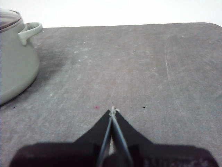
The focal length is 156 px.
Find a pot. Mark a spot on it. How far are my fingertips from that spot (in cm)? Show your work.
Where the fingertips would meet: at (113, 113), depth ~ 13.4 cm
Pot: at (15, 62), depth ~ 28.7 cm
Forward = object depth - fingertip depth = 28.7 - 13.4 = 15.3 cm
Right of the fingertips ~ -17.9 cm
Down from the fingertips ~ -6.3 cm
Straight-line distance = sqrt(forward**2 + right**2 + down**2) = sqrt(15.3**2 + (-17.9)**2 + (-6.3)**2) = 24.4 cm
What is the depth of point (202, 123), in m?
0.254
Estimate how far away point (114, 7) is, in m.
0.668
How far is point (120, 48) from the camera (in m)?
0.504
